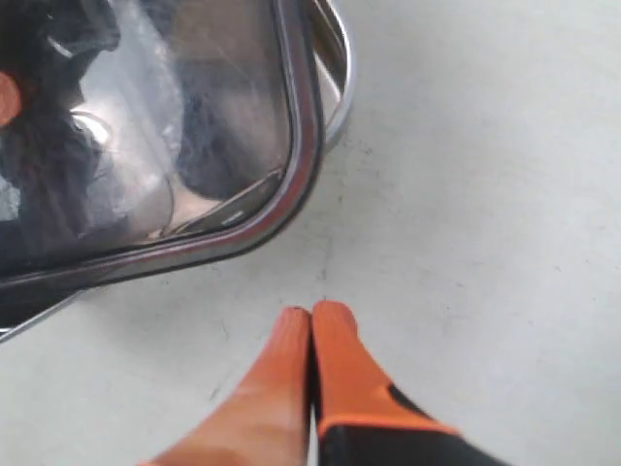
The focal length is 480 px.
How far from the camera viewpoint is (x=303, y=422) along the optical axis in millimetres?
71

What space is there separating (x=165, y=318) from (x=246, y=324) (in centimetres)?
4.5

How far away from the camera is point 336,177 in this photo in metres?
0.226

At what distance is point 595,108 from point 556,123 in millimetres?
16

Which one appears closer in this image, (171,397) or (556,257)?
(556,257)

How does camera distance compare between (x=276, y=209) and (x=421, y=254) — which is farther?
(x=421, y=254)

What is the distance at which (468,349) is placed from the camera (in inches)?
8.29

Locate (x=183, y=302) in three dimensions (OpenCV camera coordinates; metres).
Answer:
(-0.064, 0.046, 0.244)

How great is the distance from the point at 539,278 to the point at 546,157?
51 mm

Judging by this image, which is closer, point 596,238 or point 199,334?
point 596,238

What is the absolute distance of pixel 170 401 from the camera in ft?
0.805

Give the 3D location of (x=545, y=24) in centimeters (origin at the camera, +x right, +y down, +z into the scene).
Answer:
(10.0, -7.9, 20.4)

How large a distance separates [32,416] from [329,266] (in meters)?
0.188

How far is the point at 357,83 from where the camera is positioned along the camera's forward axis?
0.224m

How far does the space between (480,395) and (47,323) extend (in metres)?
0.226

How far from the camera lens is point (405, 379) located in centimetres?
21.7

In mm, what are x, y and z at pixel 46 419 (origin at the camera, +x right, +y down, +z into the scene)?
(-144, 113, 264)

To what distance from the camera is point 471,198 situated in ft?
0.691

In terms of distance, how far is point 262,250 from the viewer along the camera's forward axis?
234mm

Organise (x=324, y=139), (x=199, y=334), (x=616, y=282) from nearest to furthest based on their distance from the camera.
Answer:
(x=324, y=139) → (x=616, y=282) → (x=199, y=334)

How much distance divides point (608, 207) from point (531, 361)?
0.235 feet

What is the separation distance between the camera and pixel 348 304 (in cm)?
22.3

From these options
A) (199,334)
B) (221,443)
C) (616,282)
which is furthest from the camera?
(199,334)
